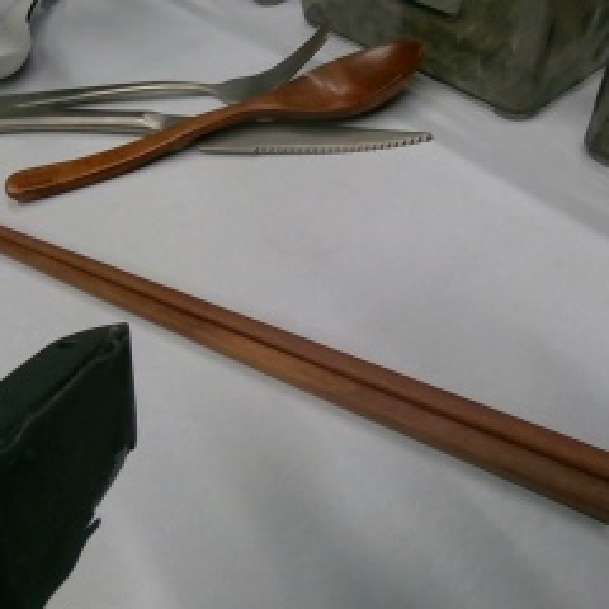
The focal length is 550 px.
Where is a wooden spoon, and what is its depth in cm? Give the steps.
Position in the image: (341, 90)
Edges: (13, 197), (420, 61)
Apparent size = √((420 − 13)² + (197 − 61)²) = 429 px
Real size ≈ 17.8 cm
Distance = focal length × real size / apparent size = 550 × 17.8 / 429 = 22.8 cm
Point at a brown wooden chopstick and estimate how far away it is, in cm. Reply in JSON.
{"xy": [584, 491], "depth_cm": 12.6}
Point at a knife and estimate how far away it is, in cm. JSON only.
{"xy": [267, 138], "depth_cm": 23.3}
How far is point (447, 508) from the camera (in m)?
0.132
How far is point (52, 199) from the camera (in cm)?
22.9
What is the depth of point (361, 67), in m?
0.232
